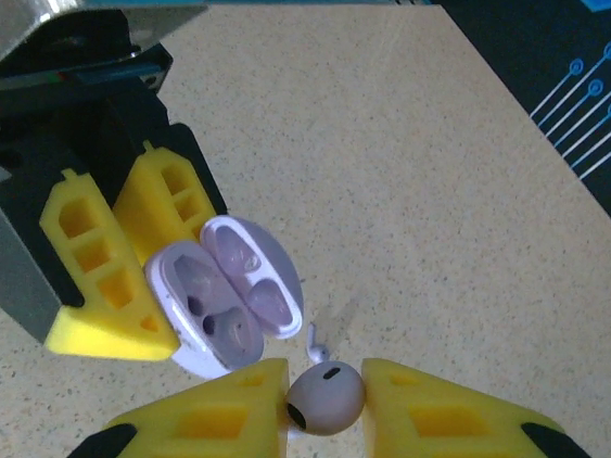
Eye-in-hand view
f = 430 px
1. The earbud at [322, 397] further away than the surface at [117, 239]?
No.
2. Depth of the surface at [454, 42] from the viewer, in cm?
Roughly 63.4 cm.
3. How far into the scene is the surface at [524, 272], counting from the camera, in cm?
Roughly 43.4 cm.
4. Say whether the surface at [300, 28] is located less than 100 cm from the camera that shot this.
Yes.
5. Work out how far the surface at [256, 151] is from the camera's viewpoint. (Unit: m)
Roughly 0.438 m.
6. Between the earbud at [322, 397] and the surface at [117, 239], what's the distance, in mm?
Roughly 82 mm.
